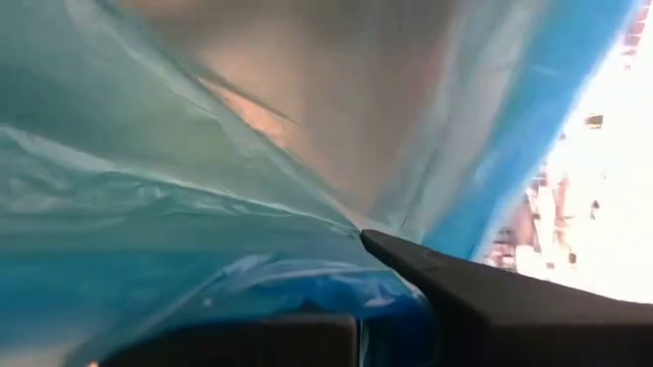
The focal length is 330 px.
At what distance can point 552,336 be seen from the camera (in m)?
0.035

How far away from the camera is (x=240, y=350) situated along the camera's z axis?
36mm

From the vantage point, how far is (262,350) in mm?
36

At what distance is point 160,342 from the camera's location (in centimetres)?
3.7

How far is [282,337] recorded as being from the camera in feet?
0.118

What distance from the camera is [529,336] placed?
0.117 feet

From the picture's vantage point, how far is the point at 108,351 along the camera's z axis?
3.8cm
